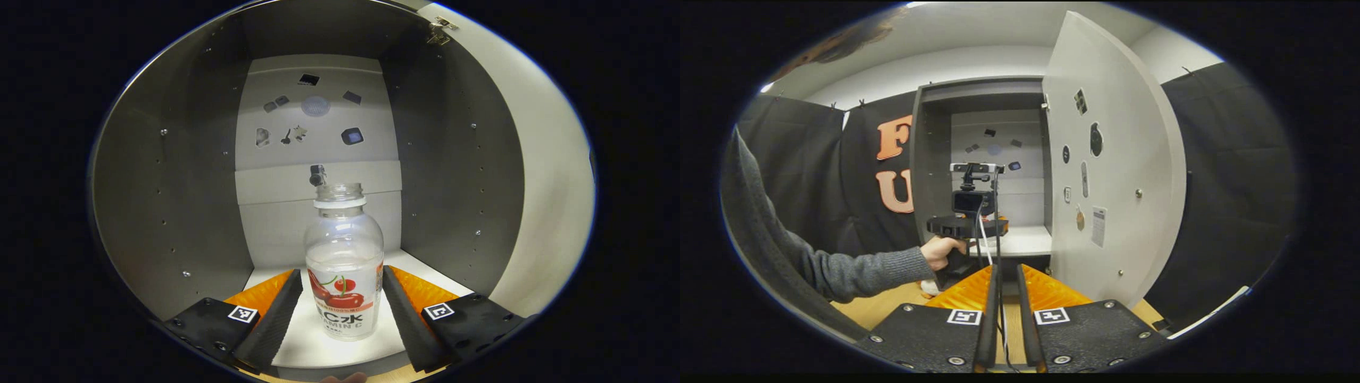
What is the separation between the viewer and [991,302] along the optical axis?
0.290 ft

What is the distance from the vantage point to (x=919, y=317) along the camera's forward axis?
0.059m

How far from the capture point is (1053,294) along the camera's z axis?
9.1cm

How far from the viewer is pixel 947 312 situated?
68 millimetres

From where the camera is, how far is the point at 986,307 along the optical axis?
83 mm

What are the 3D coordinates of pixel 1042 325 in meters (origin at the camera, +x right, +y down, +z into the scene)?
(0.010, 0.059, 0.058)

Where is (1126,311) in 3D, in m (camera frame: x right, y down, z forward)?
(0.048, 0.059, 0.059)

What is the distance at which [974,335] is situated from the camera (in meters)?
0.055

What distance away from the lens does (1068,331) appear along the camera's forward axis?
5.2cm

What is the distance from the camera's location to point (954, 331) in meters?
0.055

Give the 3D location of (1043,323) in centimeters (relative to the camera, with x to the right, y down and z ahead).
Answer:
(1.0, 5.9, 5.9)

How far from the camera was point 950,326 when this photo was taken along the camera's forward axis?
5.7 centimetres
